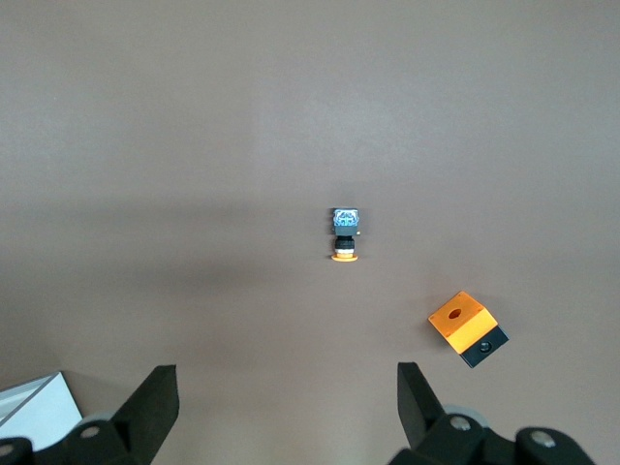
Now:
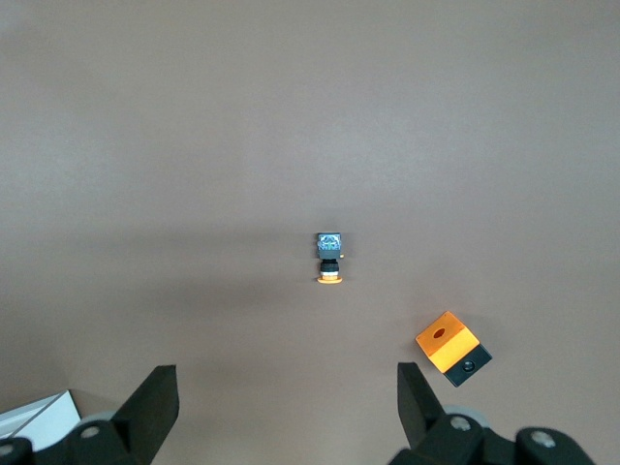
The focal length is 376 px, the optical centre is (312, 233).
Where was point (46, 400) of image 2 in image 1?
[39, 382]
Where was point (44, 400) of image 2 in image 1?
[36, 382]
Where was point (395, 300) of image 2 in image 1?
[410, 280]
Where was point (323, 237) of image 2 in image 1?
[339, 213]
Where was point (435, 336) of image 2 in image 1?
[450, 317]
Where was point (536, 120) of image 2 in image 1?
[564, 95]
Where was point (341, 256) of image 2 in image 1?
[358, 233]
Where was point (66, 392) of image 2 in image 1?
[58, 374]
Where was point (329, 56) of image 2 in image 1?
[352, 15]
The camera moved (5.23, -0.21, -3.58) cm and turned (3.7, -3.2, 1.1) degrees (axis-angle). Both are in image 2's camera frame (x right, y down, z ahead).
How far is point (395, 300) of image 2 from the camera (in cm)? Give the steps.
Match in image 1: (410, 280)
Lens distortion: small
With the camera's turn undone = (410, 280) rotated by (-3.7, 3.2, -1.1) degrees = (435, 304)
Parallax in x = 435 - 395 = 40 px
Pixels from centre = 435 - 312 = 123 px
Depth = (focal length * move right - pixels from centre * move ahead) / parallax = (376 * 5.23 - 123 * (-3.58)) / 40 = (1966.48 - (-440.34)) / 40 = 2406.82 / 40 = 60.2 cm
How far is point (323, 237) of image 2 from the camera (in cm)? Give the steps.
Match in image 1: (339, 213)
Lens distortion: small
With the camera's turn undone = (339, 213) rotated by (-3.7, 3.2, -1.1) degrees = (360, 237)
Parallax in x = 360 - 323 = 37 px
Pixels from centre = 360 - 312 = 48 px
Depth = (focal length * move right - pixels from centre * move ahead) / parallax = (376 * 5.23 - 48 * (-3.58)) / 37 = (1966.48 - (-171.84)) / 37 = 2138.32 / 37 = 57.8 cm
